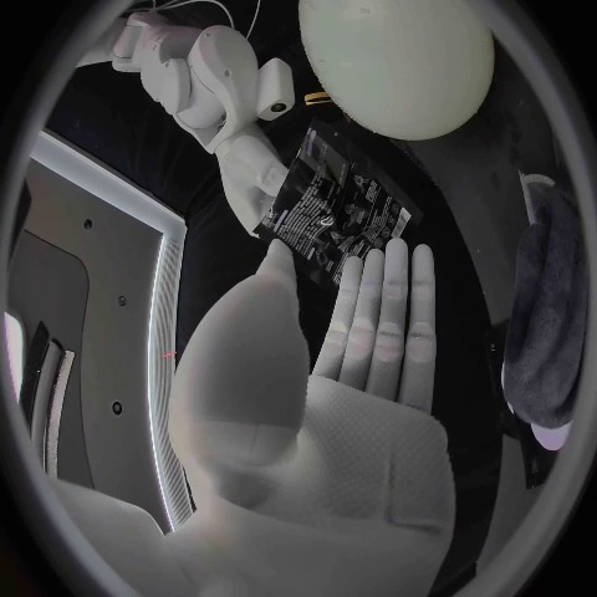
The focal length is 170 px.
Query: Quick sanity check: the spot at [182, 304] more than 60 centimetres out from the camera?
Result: yes
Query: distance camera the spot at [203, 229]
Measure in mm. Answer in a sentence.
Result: The spot at [203, 229] appears at a camera distance of 1096 millimetres.
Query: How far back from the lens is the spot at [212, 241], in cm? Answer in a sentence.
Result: The distance between the lens and the spot at [212, 241] is 100 centimetres.
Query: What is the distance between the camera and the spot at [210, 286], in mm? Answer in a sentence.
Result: The spot at [210, 286] is at a depth of 928 millimetres.
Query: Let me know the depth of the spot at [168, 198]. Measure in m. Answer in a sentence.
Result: The z-distance from the camera to the spot at [168, 198] is 1.09 metres.
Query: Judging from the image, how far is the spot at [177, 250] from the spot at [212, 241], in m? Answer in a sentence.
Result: Going straight from the spot at [177, 250] to the spot at [212, 241] covers 0.48 metres.
